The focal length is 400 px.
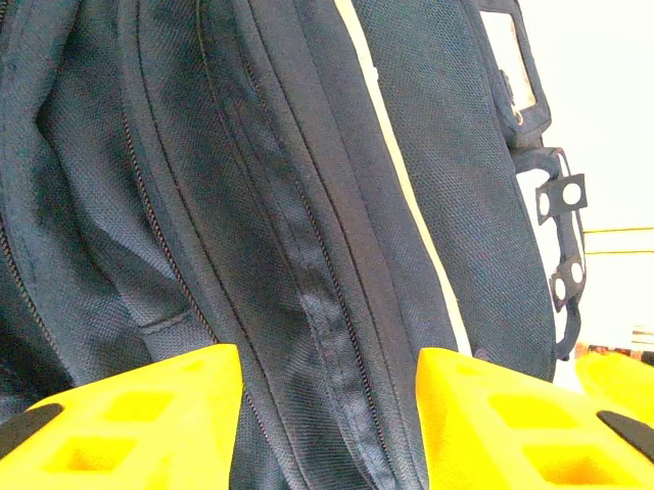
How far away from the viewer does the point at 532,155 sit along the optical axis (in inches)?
10.03

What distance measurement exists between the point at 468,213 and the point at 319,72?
0.098m

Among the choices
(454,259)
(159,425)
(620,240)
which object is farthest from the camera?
(620,240)

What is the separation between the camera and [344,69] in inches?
5.50

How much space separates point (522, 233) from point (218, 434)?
0.191 meters

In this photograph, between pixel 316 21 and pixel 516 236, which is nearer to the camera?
pixel 316 21

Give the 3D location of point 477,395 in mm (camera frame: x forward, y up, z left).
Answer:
(69, -26, -26)

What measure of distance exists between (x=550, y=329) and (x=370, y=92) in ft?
0.542

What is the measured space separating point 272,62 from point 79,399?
4.02 inches

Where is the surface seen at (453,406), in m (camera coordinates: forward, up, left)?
(0.070, -0.029, -0.022)

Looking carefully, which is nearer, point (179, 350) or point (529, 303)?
point (179, 350)

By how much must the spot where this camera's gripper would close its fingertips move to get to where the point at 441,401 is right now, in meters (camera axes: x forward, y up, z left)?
(-0.019, -0.001, -0.021)

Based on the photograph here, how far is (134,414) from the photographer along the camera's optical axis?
7.3 centimetres

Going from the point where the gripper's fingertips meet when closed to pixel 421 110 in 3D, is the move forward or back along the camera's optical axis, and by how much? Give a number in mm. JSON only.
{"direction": "forward", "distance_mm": 87}

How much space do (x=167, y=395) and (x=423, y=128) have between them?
15.5 centimetres

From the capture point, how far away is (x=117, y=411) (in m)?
0.068

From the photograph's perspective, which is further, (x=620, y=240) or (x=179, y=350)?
(x=620, y=240)

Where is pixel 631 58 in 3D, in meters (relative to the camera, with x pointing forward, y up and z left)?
(0.429, 0.200, -0.330)

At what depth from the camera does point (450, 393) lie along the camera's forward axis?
72mm

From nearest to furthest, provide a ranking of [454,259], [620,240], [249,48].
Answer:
1. [249,48]
2. [454,259]
3. [620,240]

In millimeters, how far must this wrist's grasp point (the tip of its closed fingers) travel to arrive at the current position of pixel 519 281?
148

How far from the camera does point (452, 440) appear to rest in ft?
0.232

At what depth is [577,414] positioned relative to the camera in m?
0.063

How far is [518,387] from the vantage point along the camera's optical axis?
0.072 meters

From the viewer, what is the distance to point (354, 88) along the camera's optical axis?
0.141m

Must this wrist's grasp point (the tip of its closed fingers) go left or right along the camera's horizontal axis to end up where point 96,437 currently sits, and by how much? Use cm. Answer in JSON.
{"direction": "left", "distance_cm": 3.5}

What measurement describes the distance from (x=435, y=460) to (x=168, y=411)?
0.053 metres
